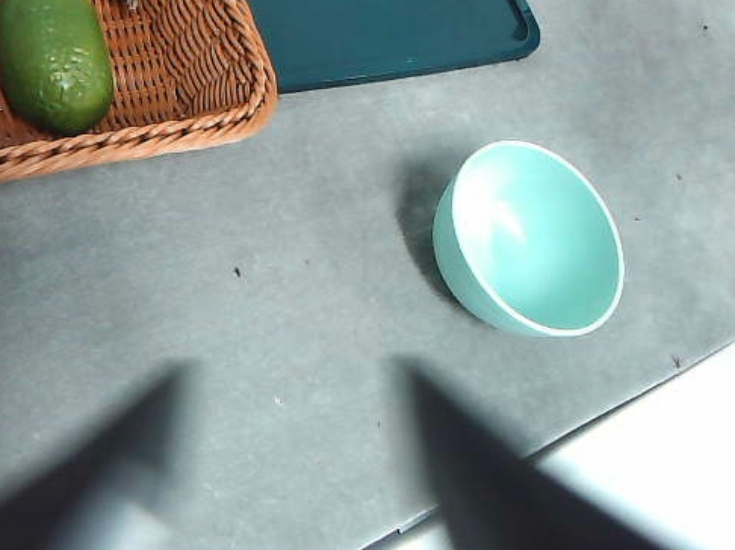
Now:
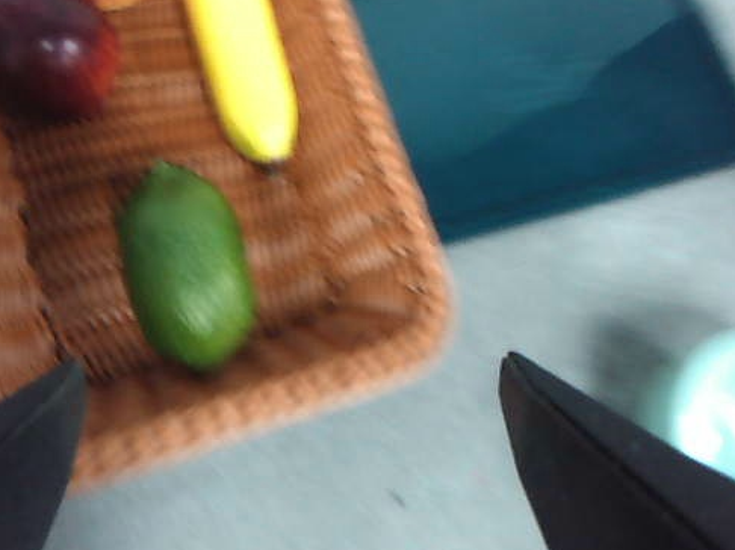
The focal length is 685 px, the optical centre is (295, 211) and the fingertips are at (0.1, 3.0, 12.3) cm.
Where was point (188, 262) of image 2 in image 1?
[52, 27]
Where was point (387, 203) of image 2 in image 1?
[224, 16]
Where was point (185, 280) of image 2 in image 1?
[50, 44]
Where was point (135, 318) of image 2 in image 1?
[4, 106]
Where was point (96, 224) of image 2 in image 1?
out of view
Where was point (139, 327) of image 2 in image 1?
[8, 113]
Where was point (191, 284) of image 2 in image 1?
[55, 48]
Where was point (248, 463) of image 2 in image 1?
[106, 235]
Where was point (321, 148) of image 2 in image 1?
out of view
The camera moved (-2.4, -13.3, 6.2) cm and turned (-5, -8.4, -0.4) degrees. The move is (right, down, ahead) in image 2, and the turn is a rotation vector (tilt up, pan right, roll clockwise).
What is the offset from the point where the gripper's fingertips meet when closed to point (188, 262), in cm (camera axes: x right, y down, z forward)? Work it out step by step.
Match in image 1: (52, 27)
Lens distortion: small
Corrected for the turn = (52, 27) rotated by (5, 8.4, 0.4) degrees = (157, -31)
Shift in y = -31 - 262 = -293 px
Pixels from centre = -31 - 211 = -242 px
Depth = (focal length * move down - pixels from centre * move ahead) / shift = (685 * (-13.3) - (-242) * 6.2) / (-293) = (-9110.5 - (-1500.4)) / (-293) = -7610.1 / (-293) = 26.0 cm
Right of the camera = (x - centre x) * depth / focal length = (188 - 295) * 26.0 / 685 = -4.1 cm
Down from the camera = (y - centre y) * depth / focal length = (262 - 211) * 26.0 / 685 = 1.9 cm
From the fingertips = (right, down, depth) - fingertips = (-4.1, 1.9, 26.0) - (0.1, 3.0, 12.3) = (-4.2, -1.1, 13.7) cm
If I closed now, would that point be between the fingertips? no
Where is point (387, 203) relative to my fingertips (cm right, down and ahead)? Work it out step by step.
Match in image 1: (224, 16)
Lens distortion: small
Corrected for the turn = (224, 16) rotated by (5, 8.4, 0.4) degrees = (326, -50)
Shift in y = -50 - 203 = -253 px
Pixels from centre = -50 - 211 = -261 px
Depth = (focal length * move down - pixels from centre * move ahead) / shift = (685 * (-13.3) - (-261) * 6.2) / (-253) = (-9110.5 - (-1618.2)) / (-253) = -7492.3 / (-253) = 29.6 cm
Right of the camera = (x - centre x) * depth / focal length = (387 - 295) * 29.6 / 685 = 4.0 cm
Down from the camera = (y - centre y) * depth / focal length = (203 - 211) * 29.6 / 685 = -0.3 cm
From the fingertips = (right, down, depth) - fingertips = (4.0, -0.3, 29.6) - (0.1, 3.0, 12.3) = (3.9, -3.3, 17.3) cm
If I closed now, would that point be between the fingertips? no
